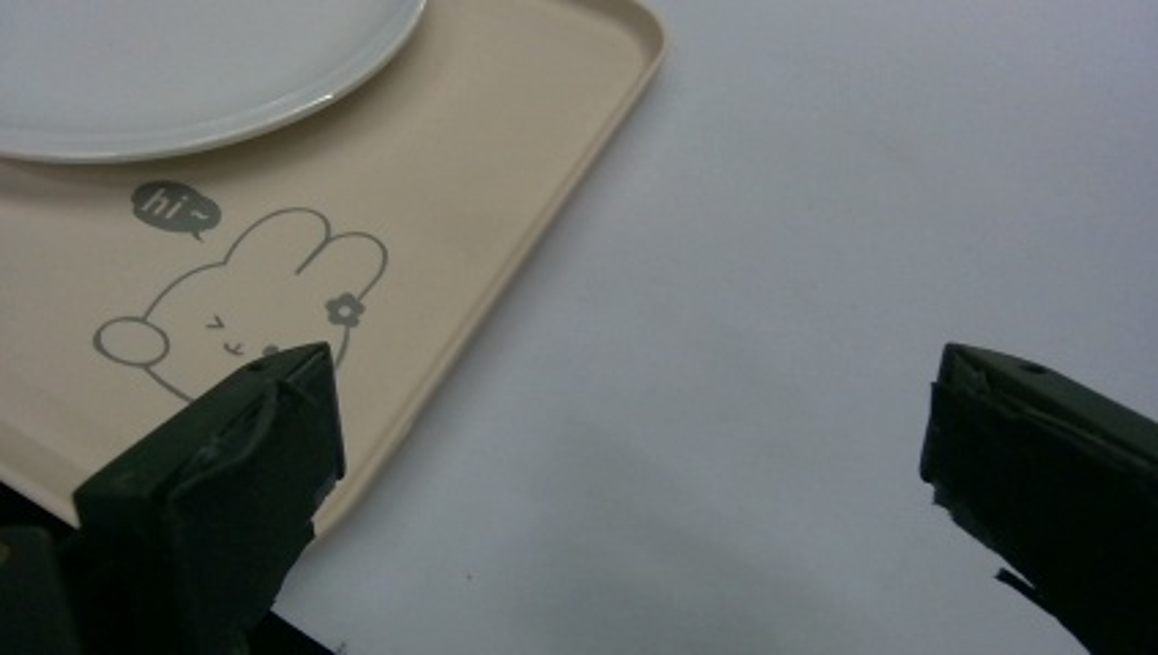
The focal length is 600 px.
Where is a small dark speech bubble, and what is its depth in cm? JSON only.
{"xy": [176, 208], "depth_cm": 19.7}
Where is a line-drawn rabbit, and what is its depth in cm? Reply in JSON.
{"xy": [225, 315], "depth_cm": 17.8}
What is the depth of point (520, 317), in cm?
18.7
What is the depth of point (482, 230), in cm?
20.3
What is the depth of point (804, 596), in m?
0.154
